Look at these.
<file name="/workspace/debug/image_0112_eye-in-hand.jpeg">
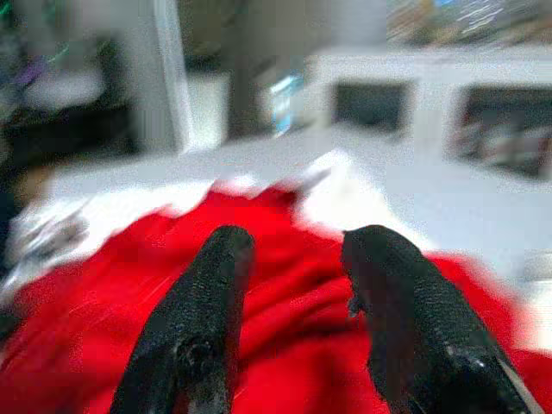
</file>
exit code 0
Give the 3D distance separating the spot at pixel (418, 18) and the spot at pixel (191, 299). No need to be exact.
1365 mm
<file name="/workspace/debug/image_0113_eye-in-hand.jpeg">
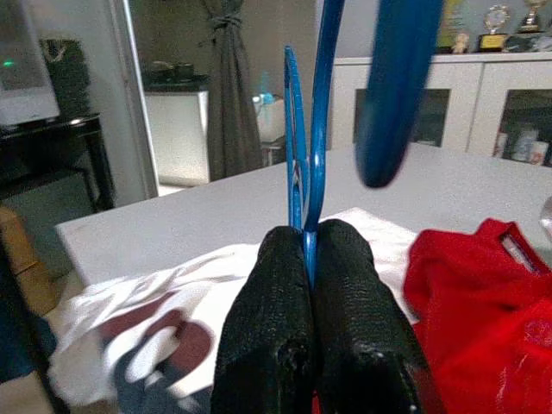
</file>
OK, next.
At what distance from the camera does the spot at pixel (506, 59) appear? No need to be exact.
858 mm
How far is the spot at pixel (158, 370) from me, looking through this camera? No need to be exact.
222 mm
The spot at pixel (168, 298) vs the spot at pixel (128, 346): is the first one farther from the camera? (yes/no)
yes
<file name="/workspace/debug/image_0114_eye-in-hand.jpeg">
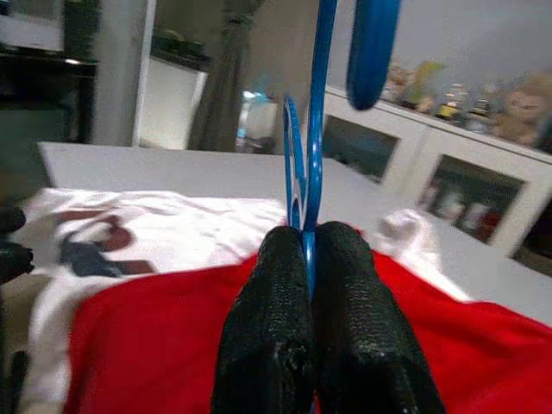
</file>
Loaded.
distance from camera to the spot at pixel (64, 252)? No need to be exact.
319 mm
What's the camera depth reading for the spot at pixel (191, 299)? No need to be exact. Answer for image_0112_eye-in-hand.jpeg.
65 mm
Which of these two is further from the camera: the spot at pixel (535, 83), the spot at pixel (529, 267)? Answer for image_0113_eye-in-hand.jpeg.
the spot at pixel (535, 83)
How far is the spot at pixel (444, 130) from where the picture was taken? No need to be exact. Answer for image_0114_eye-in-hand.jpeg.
1038 mm
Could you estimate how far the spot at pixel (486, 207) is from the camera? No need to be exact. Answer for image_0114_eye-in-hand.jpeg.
1102 mm
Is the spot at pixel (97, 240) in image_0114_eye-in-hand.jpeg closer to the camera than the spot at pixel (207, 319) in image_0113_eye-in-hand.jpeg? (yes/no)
no
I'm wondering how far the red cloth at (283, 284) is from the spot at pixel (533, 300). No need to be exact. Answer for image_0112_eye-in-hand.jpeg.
231 mm
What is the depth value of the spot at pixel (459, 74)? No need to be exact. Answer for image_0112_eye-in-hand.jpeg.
924 mm
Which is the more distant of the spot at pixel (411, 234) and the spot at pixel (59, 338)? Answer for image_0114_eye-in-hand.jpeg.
the spot at pixel (411, 234)
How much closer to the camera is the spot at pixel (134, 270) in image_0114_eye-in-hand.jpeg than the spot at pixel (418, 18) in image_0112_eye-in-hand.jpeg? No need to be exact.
833 mm
